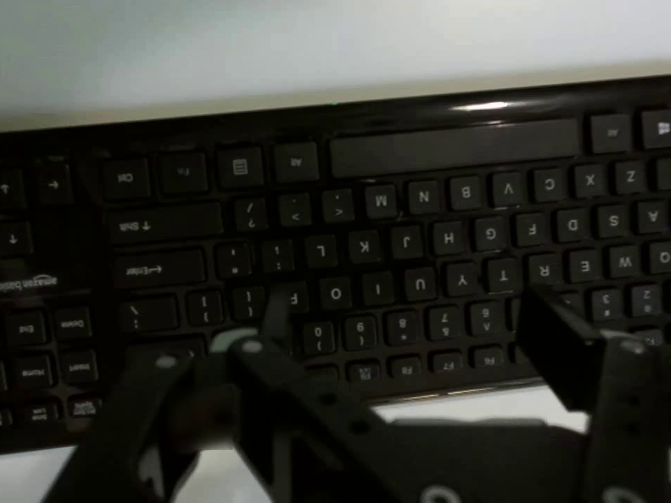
> How far away does the keyboard at (402, 210) sit from the point where this was shot?
Maybe 9.0 inches.
